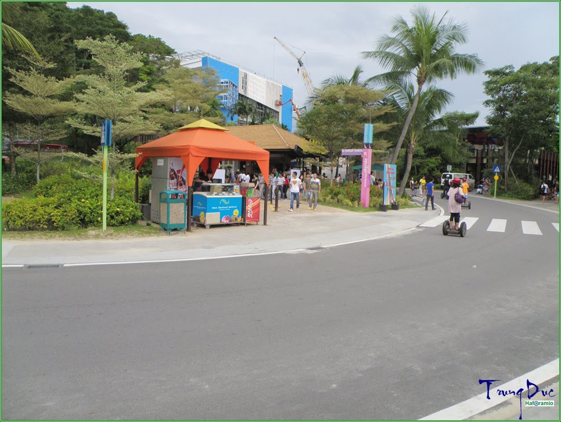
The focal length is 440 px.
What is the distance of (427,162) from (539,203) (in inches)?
915

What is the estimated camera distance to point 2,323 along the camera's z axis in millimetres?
5477

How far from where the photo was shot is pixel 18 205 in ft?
38.8

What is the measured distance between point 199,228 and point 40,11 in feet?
73.5

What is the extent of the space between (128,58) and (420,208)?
17.9 meters

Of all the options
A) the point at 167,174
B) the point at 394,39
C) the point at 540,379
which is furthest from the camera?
the point at 394,39

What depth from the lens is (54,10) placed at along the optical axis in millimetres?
41844

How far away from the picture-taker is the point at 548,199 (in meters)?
39.8

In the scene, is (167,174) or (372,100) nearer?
(167,174)

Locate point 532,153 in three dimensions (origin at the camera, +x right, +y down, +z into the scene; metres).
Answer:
(25.20, -5.73, 44.44)

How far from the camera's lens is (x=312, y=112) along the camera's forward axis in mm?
29703

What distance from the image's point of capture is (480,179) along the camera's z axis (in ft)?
197

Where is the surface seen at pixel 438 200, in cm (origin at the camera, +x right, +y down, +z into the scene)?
(1269, -82, 3572)

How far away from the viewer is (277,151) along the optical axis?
3697 cm

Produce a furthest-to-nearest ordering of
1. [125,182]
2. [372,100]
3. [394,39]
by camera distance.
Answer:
[372,100] → [394,39] → [125,182]

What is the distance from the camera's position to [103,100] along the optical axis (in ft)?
42.9

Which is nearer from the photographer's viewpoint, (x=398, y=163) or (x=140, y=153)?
(x=140, y=153)

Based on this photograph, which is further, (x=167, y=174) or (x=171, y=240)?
(x=167, y=174)

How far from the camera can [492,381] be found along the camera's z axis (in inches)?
177

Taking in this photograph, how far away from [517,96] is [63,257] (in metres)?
40.8

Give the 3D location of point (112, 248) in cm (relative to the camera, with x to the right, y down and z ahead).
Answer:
(-397, 89, 1053)

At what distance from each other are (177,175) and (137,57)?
4.17 m

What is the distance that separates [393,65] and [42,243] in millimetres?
21834
